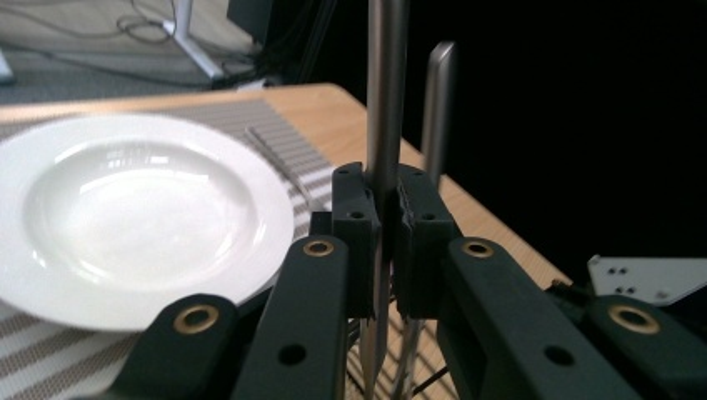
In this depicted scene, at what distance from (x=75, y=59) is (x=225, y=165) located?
5.227 ft

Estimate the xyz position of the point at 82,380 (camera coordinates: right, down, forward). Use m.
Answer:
(-0.152, 0.101, 0.201)

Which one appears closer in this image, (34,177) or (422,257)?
(422,257)

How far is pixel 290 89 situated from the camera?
55.2 cm

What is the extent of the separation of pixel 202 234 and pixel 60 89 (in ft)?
4.706

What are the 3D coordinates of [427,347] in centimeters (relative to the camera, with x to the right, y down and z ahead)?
(6.4, 12.6, 31.0)

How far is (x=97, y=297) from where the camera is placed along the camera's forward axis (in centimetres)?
20.8

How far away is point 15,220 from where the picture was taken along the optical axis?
221mm

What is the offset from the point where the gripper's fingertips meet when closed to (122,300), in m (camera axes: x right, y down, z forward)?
(-0.147, 0.058, 0.102)

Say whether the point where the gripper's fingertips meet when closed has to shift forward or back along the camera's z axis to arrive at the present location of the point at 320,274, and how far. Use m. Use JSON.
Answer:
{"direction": "back", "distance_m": 0.046}

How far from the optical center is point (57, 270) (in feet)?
0.696

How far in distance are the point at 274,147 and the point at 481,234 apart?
283 mm

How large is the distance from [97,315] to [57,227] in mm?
91

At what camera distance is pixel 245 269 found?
0.260m

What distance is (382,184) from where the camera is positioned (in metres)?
0.094

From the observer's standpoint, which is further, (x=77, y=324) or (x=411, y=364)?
(x=77, y=324)

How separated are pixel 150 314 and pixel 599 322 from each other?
8.84 inches

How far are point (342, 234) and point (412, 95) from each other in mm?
1209

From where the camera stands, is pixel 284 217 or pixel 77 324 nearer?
pixel 77 324

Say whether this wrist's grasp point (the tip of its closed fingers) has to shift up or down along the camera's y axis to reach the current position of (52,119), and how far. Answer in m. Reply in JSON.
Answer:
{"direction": "up", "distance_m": 0.076}

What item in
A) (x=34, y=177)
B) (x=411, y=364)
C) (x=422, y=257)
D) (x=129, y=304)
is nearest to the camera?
(x=422, y=257)

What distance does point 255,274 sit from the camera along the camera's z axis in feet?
0.839

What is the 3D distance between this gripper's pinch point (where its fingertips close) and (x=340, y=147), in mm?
384

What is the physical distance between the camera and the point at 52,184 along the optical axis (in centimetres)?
25.7

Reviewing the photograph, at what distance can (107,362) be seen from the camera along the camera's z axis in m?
0.212

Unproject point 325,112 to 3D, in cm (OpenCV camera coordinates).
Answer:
(-4.2, -13.2, 54.3)

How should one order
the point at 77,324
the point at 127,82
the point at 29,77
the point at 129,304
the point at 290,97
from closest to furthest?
the point at 77,324, the point at 129,304, the point at 290,97, the point at 29,77, the point at 127,82
